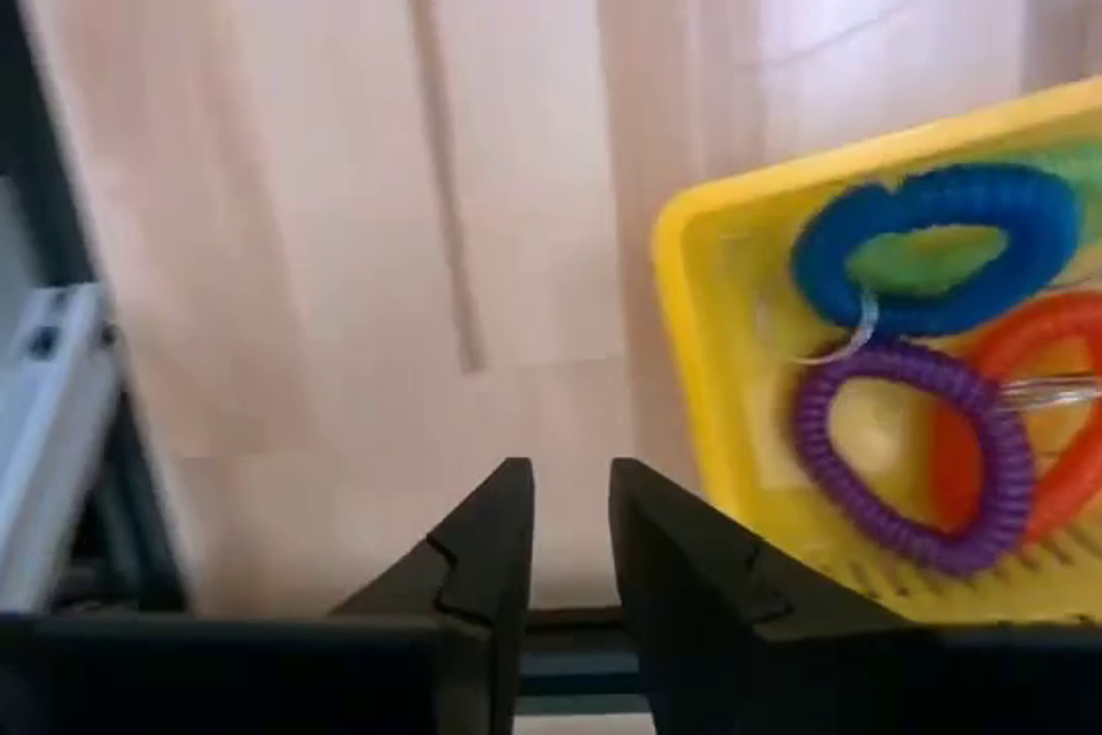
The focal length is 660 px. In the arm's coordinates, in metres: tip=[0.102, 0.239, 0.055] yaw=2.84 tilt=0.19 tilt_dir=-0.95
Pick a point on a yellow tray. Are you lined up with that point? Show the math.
Yellow tray: at (1082, 578)
Going straight down, the gripper lands at: (587, 374)
Gap right in the picture ≈ 0.109 m
Gap up in the picture ≈ -0.033 m
Picture right, in the arm's axes = (cos(yaw), sin(yaw)) = (cos(2.84), sin(2.84)) = (-0.955, 0.297)
Picture up, in the arm's axes = (-sin(yaw), cos(yaw)) = (-0.297, -0.955)
Move = gap right * picture right + gap up * picture up = 0.109 * (-0.955, 0.297) + (-0.033) * (-0.297, -0.955) = (-0.094, 0.064) m
Goal = tip + move = (0.102, 0.239) + (-0.094, 0.064) = (0.008, 0.303) m
Distance to move = sqrt((-0.094)^2 + 0.064^2) = 0.114 m
Lined up (within 0.02 m)? 0.114 >= 0.02, so no
